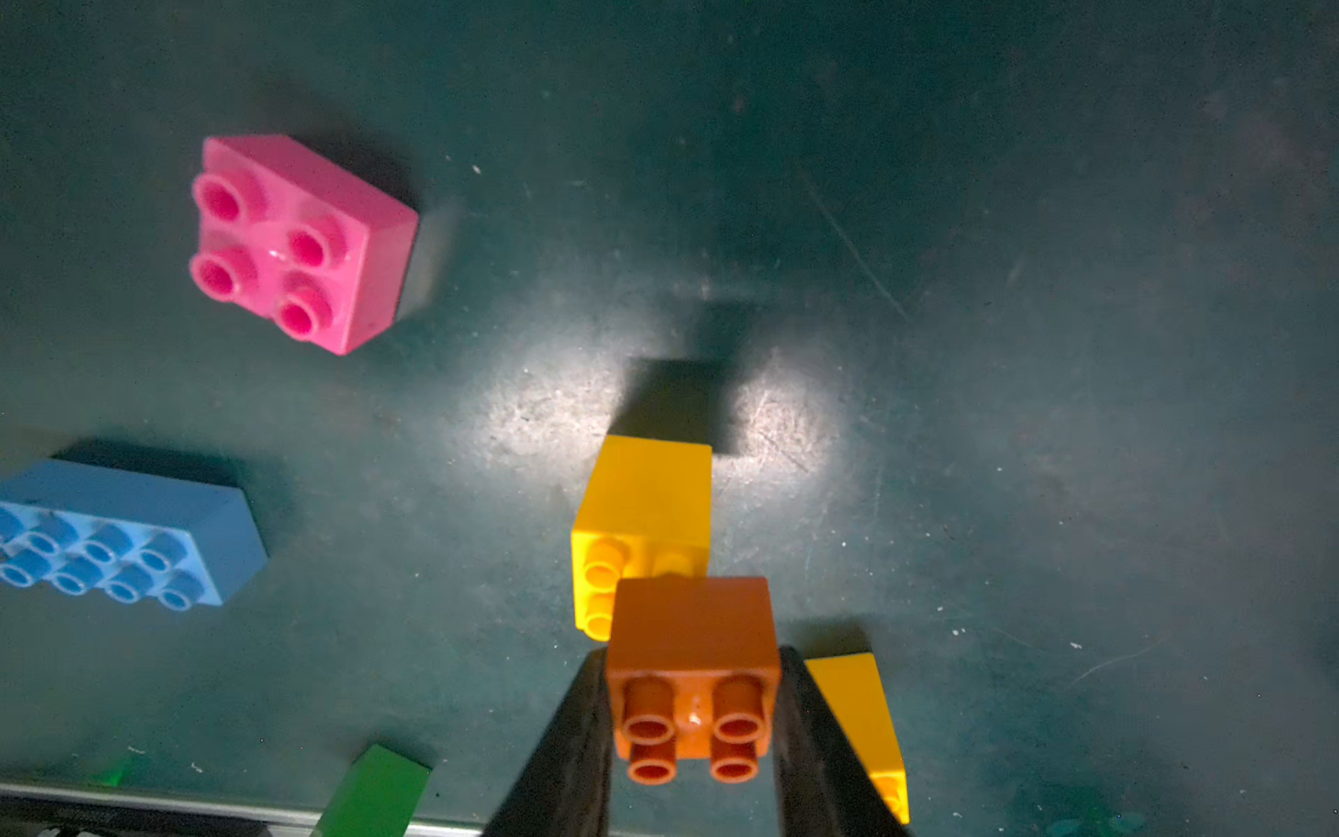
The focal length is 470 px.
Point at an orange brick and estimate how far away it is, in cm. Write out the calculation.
Pixel: (694, 658)
Opposite edges: (607, 680), (779, 677)
Size in the image = √((779 - 607)² + (680 - 677)²) = 172 px
Physical size ≈ 3.0 cm
Distance from the camera = focal length × physical size / size in the image = 470 × 3.0 / 172 = 8.2 cm
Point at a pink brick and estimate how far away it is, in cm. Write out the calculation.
Pixel: (304, 236)
Opposite edges: (257, 314), (332, 163)
Size in the image = √((332 - 257)² + (314 - 163)²) = 169 px
Physical size ≈ 3.7 cm
Distance from the camera = focal length × physical size / size in the image = 470 × 3.7 / 169 = 10.3 cm
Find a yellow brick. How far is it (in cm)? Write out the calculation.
Pixel: (644, 518)
Opposite edges: (572, 537), (709, 540)
Size in the image = √((709 - 572)² + (540 - 537)²) = 137 px
Physical size ≈ 3.1 cm
Distance from the camera = focal length × physical size / size in the image = 470 × 3.1 / 137 = 10.6 cm
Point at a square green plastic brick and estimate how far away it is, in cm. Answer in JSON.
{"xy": [374, 803], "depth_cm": 21.7}
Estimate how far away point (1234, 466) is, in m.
0.134
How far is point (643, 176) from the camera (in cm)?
10.9
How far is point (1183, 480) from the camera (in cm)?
13.7
